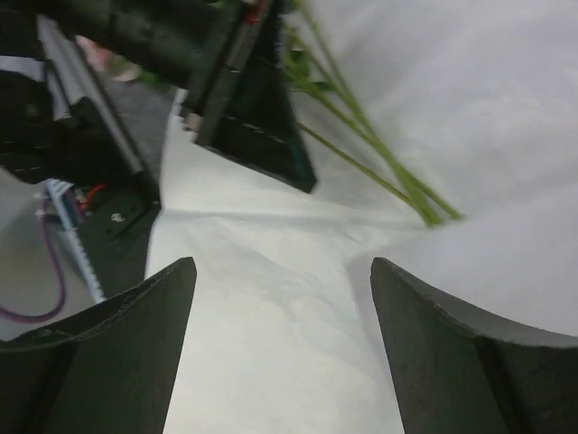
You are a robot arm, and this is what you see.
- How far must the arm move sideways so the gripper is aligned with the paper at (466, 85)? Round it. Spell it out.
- Right sixteen centimetres.
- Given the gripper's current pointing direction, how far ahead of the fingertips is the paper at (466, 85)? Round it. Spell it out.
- Twenty centimetres.
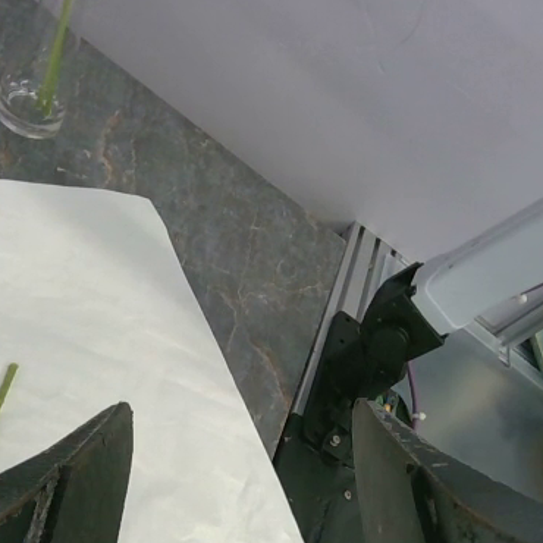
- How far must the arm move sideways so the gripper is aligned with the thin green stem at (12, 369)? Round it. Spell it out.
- Left eighteen centimetres.
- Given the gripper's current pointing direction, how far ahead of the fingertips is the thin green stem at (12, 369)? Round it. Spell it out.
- Eighteen centimetres.
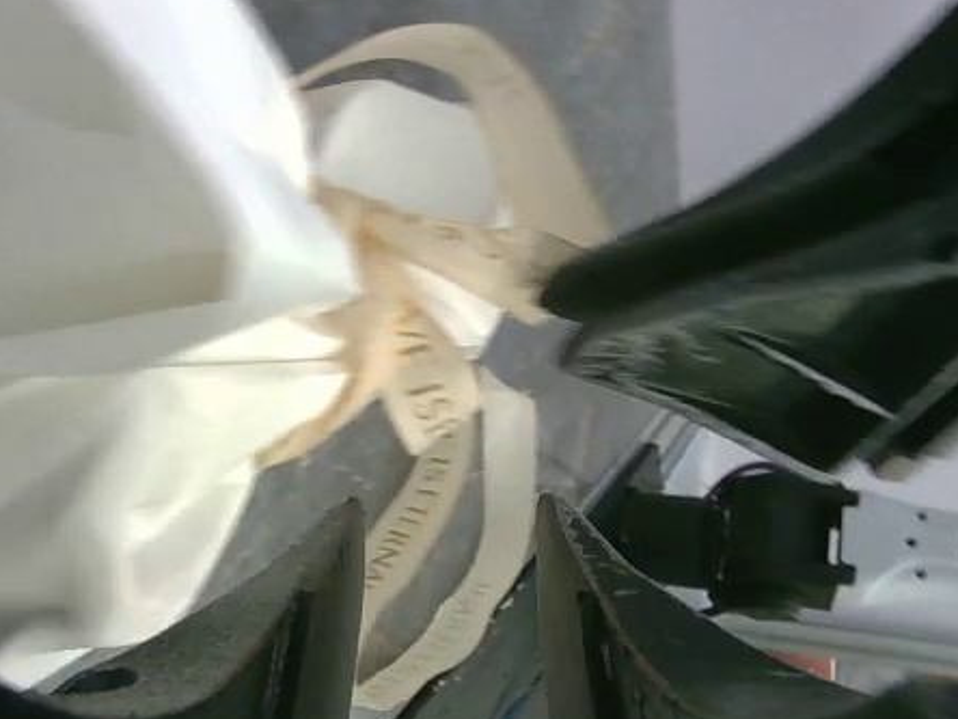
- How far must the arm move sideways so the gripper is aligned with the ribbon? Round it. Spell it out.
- Left one centimetre.
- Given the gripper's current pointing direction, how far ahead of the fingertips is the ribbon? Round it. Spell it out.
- Six centimetres.
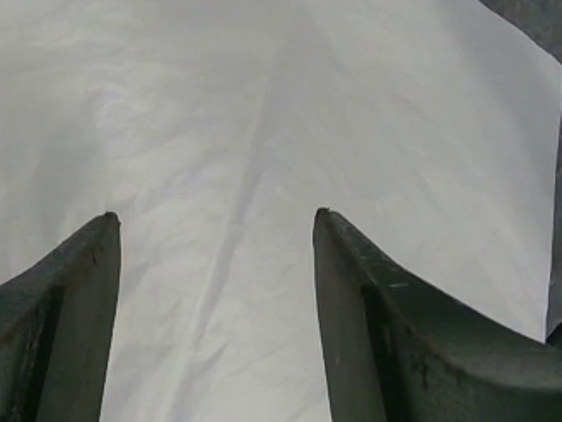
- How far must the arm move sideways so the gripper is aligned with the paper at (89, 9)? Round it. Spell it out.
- Left eight centimetres.
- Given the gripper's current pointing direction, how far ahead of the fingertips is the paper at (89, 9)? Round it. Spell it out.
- Twenty-four centimetres.
